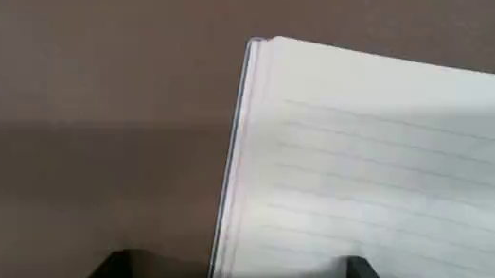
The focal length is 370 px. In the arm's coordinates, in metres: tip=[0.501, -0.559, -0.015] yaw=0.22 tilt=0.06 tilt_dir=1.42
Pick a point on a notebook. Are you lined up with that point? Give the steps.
Notebook: pixel (415, 167)
Where the gripper would land: (241, 258)
Gap right in the picture ~ 0.066 m
Gap up in the picture ~ 0.042 m
Picture right, in the arm's axes = (cos(yaw), sin(yaw)) = (cos(0.22), sin(0.22)) = (0.976, 0.218)
Picture up, in the arm's axes = (-sin(yaw), cos(yaw)) = (-0.218, 0.976)
Move = gap right * picture right + gap up * picture up = 0.066 * (0.976, 0.218) + 0.042 * (-0.218, 0.976) = (0.055, 0.055) m
New position = tip + move = (0.501, -0.559) + (0.055, 0.055) = (0.556, -0.504) m
Length of the move = sqrt(0.055**2 + 0.055**2) = 0.078 m
Lined up (within 0.02 m)? 0.078 >= 0.02, so no
